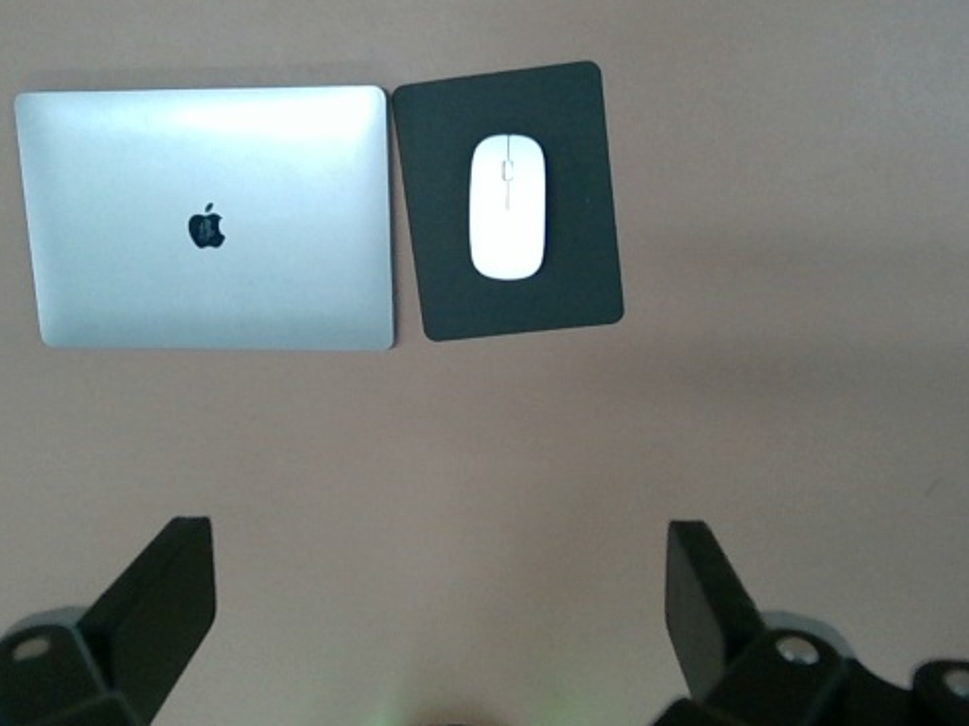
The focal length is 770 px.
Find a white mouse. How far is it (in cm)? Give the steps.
Location: (506, 191)
Endpoints: (507, 136), (507, 279)
Apparent size = 279 - 136 = 143 px
Physical size ~ 11.3 cm
Depth = focal length * physical size / apparent size = 770 * 11.3 / 143 = 60.8 cm
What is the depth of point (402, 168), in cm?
61.7
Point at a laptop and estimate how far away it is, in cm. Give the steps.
Location: (213, 219)
Endpoints: (28, 224), (388, 217)
Apparent size = sqrt((388 - 28)**2 + (224 - 217)**2) = 360 px
Physical size ~ 30.5 cm
Depth = focal length * physical size / apparent size = 770 * 30.5 / 360 = 65.2 cm
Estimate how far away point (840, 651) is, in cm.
10.4
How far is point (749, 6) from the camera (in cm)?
58.1
